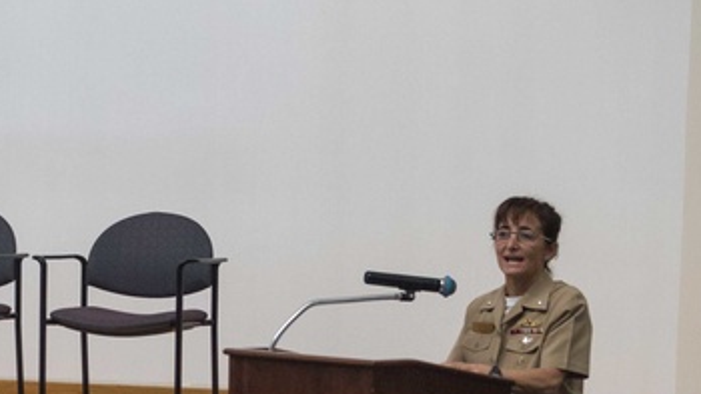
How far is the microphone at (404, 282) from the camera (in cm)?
431.2
